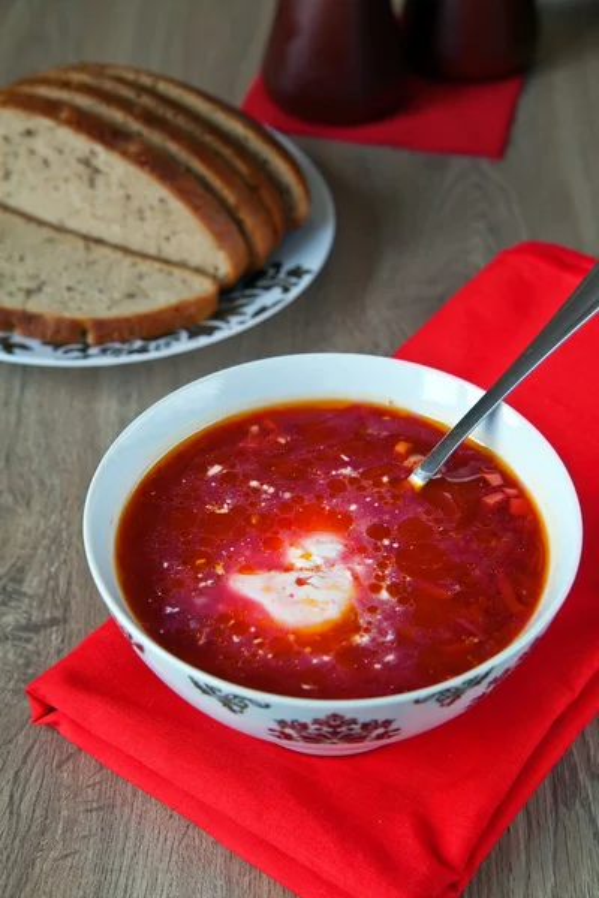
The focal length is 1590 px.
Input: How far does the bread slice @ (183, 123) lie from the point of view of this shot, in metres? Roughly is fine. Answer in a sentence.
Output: Relative to the camera, the bread slice @ (183, 123) sits at a depth of 0.74 metres.
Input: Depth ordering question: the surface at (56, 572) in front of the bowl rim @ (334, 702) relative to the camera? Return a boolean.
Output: False
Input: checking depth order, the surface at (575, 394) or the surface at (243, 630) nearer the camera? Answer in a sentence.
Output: Of the surface at (575, 394) and the surface at (243, 630), the camera is closer to the surface at (243, 630).
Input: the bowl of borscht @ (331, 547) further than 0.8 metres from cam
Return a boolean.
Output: False
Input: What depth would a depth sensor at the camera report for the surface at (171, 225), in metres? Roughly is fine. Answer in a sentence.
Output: From where the picture was taken, the surface at (171, 225) is about 0.72 metres away.
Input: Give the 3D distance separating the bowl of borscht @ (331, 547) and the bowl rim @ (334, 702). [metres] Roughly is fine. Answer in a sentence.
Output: Measured point to point, the bowl of borscht @ (331, 547) and the bowl rim @ (334, 702) are 0.07 metres apart.
